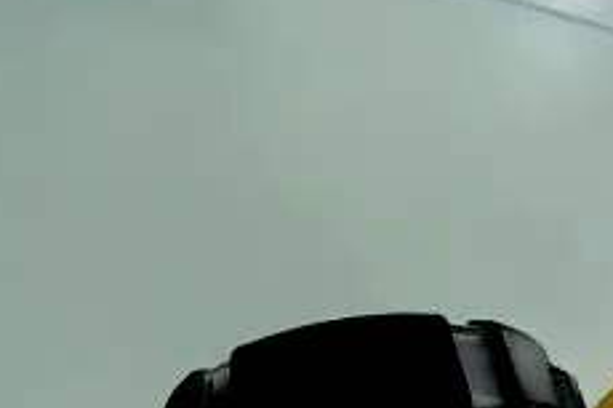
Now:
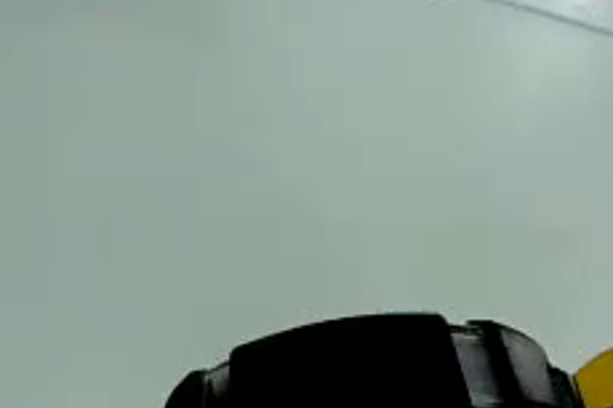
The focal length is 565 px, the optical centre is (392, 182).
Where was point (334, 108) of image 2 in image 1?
[334, 104]
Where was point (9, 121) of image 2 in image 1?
[7, 118]
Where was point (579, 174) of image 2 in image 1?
[579, 171]
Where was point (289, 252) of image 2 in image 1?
[289, 249]
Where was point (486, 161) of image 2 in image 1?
[486, 157]
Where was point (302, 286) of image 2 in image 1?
[303, 284]
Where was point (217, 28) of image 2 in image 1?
[216, 23]
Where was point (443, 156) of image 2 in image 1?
[444, 152]
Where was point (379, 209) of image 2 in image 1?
[380, 206]
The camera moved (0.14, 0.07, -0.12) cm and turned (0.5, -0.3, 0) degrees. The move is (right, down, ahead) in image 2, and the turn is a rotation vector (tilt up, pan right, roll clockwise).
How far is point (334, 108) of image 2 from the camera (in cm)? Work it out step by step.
Same point in image 1: (334, 104)
Lens distortion: small
Corrected for the turn = (334, 104) rotated by (-0.5, 0.3, 0) degrees = (337, 109)
Shift in x = 337 - 334 = 3 px, too small to triangulate
Estimated depth ~ 29.0 cm
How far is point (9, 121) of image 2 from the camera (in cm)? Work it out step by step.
Same point in image 1: (7, 118)
Lens distortion: too large to triangulate
Estimated depth ~ 21.2 cm
